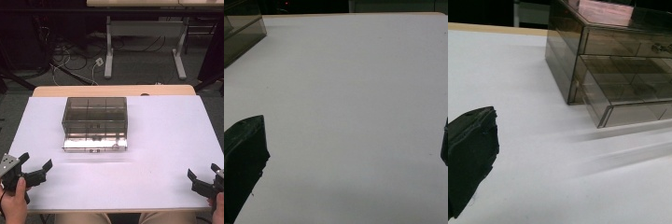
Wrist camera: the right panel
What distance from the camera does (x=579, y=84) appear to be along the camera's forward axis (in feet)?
0.777

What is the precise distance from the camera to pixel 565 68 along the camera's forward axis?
26.5 cm

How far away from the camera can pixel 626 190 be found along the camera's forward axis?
18.4cm

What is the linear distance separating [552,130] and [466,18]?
5.174 feet

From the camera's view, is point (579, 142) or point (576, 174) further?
point (579, 142)

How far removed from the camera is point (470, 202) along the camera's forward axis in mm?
163

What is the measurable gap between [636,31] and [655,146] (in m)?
0.136

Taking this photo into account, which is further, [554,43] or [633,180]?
[554,43]

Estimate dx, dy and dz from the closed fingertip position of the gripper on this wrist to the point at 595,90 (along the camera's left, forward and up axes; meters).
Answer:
(-0.014, 0.090, 0.030)

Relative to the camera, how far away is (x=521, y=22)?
154.4cm

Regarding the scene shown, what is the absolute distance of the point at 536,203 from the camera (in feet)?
0.546

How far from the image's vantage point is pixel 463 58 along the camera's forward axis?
32.6cm

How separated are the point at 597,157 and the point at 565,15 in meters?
0.176

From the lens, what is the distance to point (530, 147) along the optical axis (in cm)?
21.0

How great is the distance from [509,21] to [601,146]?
5.152 ft

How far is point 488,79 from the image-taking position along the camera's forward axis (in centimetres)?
29.1

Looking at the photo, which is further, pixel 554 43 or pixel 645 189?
pixel 554 43

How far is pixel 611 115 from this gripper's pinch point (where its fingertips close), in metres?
0.079

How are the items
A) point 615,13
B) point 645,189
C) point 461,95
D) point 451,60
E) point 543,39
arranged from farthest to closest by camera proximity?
point 543,39, point 451,60, point 615,13, point 461,95, point 645,189

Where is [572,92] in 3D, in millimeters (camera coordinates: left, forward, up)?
(-17, 255, 25)

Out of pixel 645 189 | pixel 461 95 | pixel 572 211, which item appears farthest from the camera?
pixel 461 95

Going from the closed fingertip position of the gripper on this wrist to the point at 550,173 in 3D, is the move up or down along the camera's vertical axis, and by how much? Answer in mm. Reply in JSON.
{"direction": "down", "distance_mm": 49}

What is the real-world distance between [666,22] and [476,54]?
12.12 inches

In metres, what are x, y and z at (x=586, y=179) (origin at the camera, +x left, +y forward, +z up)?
(-0.025, 0.188, -0.063)

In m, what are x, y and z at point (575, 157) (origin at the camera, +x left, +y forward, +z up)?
(-0.016, 0.206, -0.046)

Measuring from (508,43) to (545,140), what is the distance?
0.247 metres

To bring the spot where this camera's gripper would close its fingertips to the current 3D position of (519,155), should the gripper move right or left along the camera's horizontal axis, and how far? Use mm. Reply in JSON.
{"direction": "left", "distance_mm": 61}
